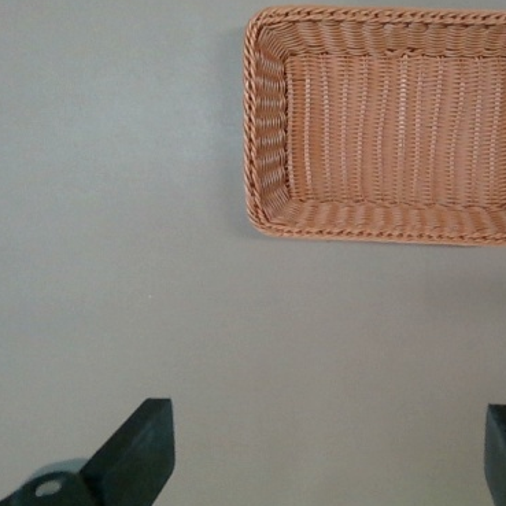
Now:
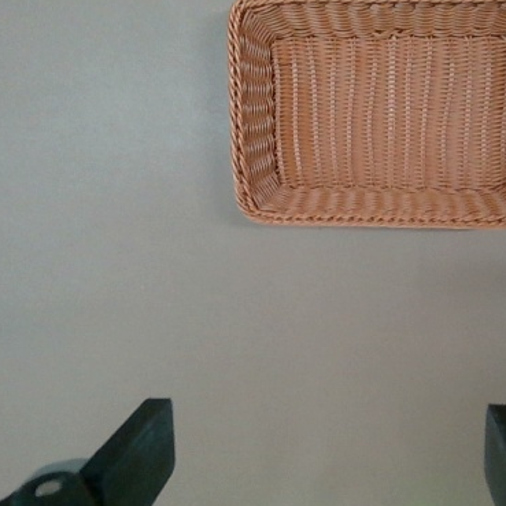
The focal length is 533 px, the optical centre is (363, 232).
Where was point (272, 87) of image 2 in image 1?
[285, 101]
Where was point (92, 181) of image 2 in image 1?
[104, 190]
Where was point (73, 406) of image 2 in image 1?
[77, 414]
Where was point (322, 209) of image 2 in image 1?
[332, 223]
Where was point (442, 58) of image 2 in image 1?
[452, 77]
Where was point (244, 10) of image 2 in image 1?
[261, 26]
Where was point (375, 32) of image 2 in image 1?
[387, 50]
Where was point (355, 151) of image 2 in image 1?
[365, 166]
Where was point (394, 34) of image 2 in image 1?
[406, 53]
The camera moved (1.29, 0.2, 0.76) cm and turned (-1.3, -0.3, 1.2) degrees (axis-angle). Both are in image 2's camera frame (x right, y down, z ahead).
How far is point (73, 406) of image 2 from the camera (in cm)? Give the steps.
Same point in image 1: (77, 414)
Lens distortion: small
With the camera's turn undone = (77, 414) rotated by (1.3, 0.3, -1.2) degrees = (86, 406)
Parallax in x = 86 − 73 = 13 px
Pixels from centre = 86 − 363 = -277 px
Depth = (focal length × move right − pixels from centre × move ahead) ÷ parallax = (533 × 1.29 − (-277) × 0.76) ÷ 13 = (687.57 − (-210.52)) ÷ 13 = 898.09 ÷ 13 = 69.1 cm
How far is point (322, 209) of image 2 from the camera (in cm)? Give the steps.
Same point in image 1: (332, 223)
Lens distortion: small
With the camera's turn undone = (332, 223) rotated by (1.3, 0.3, -1.2) degrees = (334, 212)
Parallax in x = 334 − 322 = 12 px
Pixels from centre = 334 − 363 = -29 px
Depth = (focal length × move right − pixels from centre × move ahead) ÷ parallax = (533 × 1.29 − (-29) × 0.76) ÷ 12 = (687.57 − (-22.04)) ÷ 12 = 709.61 ÷ 12 = 59.1 cm
